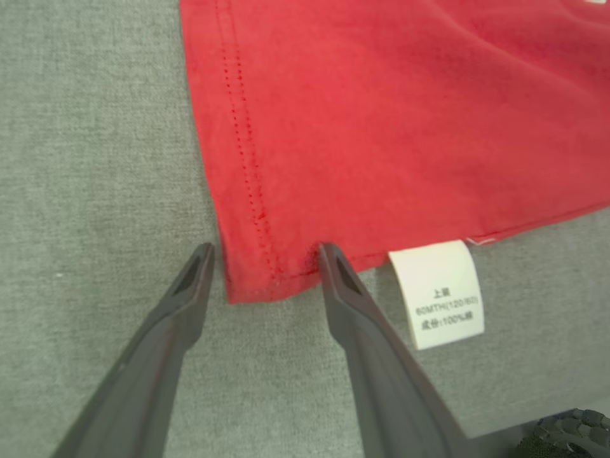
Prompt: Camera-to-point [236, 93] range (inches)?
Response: 3.8

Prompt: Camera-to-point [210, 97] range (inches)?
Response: 3.7

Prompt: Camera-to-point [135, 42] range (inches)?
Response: 3.6

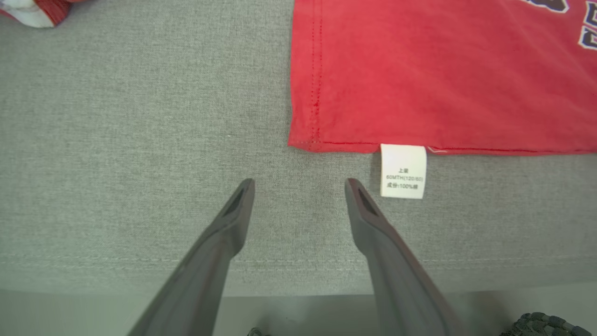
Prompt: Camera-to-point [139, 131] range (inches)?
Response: 5.1

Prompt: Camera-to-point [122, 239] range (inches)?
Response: 5.0

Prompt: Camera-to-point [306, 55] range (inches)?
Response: 5.3

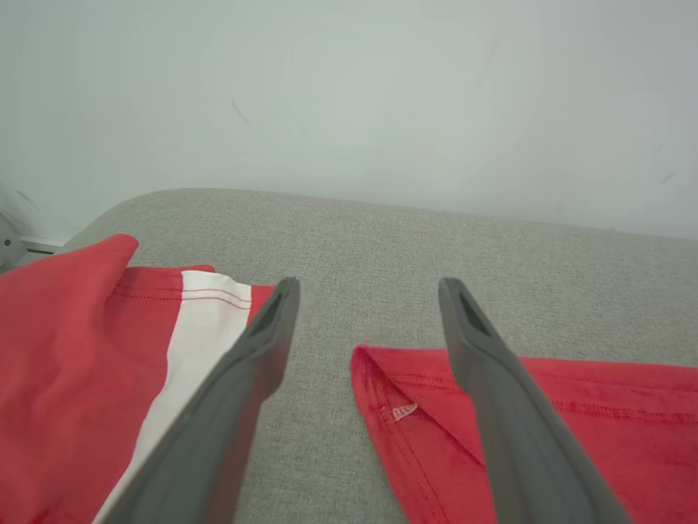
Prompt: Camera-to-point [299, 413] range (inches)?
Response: 7.1

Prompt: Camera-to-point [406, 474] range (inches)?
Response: 6.1

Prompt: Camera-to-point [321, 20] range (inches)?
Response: 14.6

